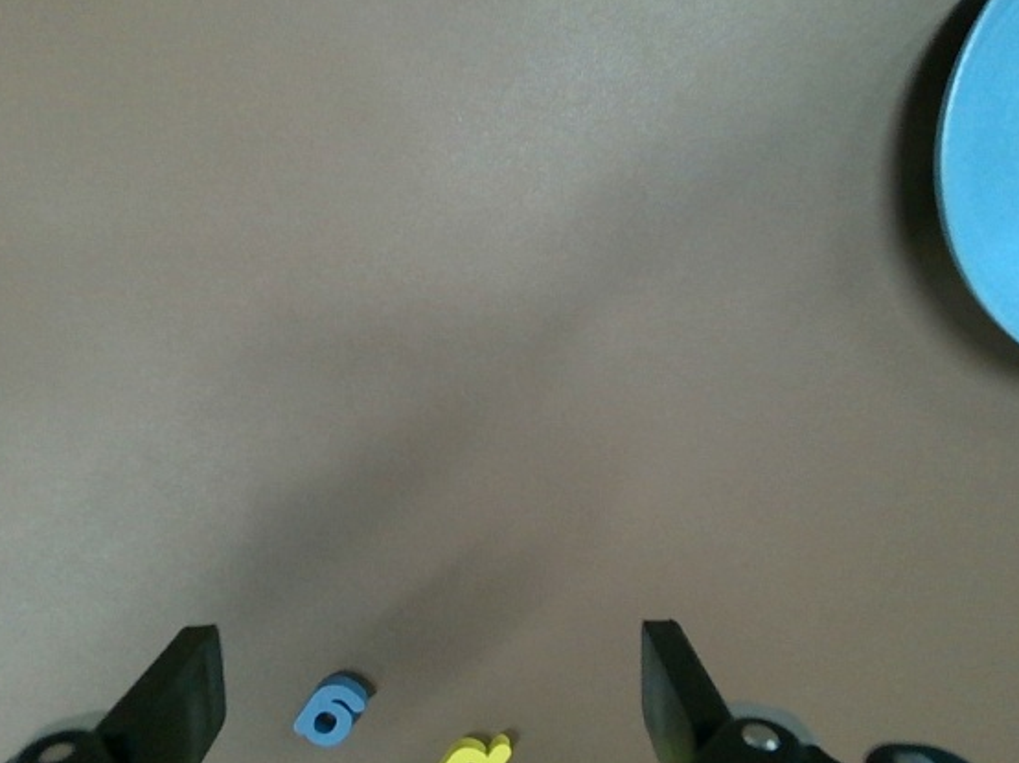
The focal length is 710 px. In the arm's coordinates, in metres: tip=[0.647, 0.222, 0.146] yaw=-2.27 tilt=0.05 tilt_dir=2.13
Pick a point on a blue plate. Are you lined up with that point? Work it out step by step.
Blue plate: pixel (1001, 131)
Where the gripper would land: (457, 455)
Gap right in the picture ≈ 0.222 m
Gap up in the picture ≈ 0.133 m
Picture right, in the arm's axes = (cos(yaw), sin(yaw)) = (cos(-2.27), sin(-2.27)) = (-0.644, -0.765)
Picture up, in the arm's axes = (-sin(yaw), cos(yaw)) = (0.765, -0.644)
Move = gap right × picture right + gap up × picture up = 0.222 × (-0.644, -0.765) + 0.133 × (0.765, -0.644) = (-0.041, -0.255) m
New position = tip + move = (0.647, 0.222) + (-0.041, -0.255) = (0.606, -0.033) m
Distance to move = √((-0.041)² + (-0.255)²) = 0.258 m
Lined up (within 0.02 m)? 0.258 ≥ 0.02, so no
